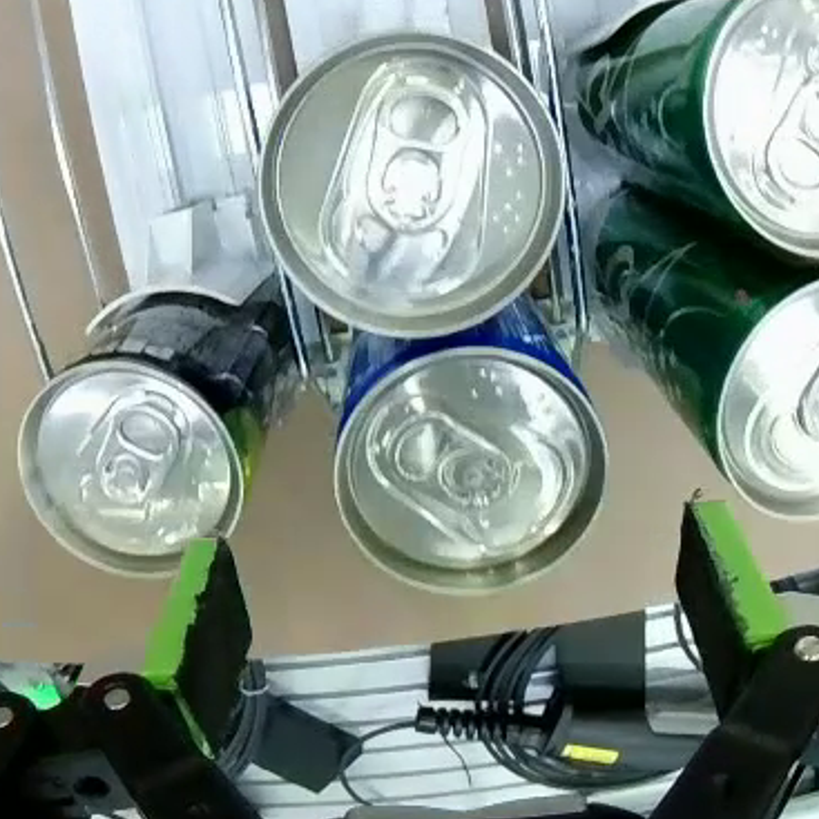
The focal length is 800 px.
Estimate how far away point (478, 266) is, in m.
0.134
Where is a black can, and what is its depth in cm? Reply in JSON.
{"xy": [132, 463], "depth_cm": 16.3}
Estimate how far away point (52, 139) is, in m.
0.267
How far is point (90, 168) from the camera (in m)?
0.271
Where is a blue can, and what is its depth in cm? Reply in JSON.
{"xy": [467, 463], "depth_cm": 14.7}
